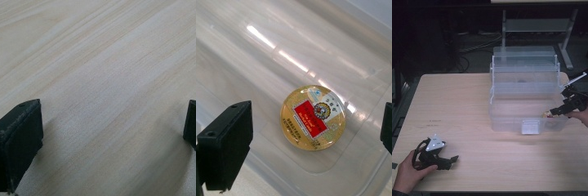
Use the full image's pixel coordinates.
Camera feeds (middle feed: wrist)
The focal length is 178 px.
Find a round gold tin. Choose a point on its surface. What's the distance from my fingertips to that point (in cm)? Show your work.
Where the fingertips would meet: pixel (313, 108), depth ≈ 11.2 cm
Round gold tin: pixel (313, 118), depth ≈ 18.8 cm
Forward = object depth − fingertip depth = 18.8 − 11.2 = 7.6 cm
Right of the fingertips ≈ 0.6 cm
Down from the fingertips ≈ 1.5 cm
Total distance = √(forward² + right² + down²) = √(7.6² + 0.6² + 1.5²) = 7.8 cm
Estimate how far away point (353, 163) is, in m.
0.202
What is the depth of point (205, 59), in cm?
23.0
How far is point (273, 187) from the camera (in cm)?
19.6
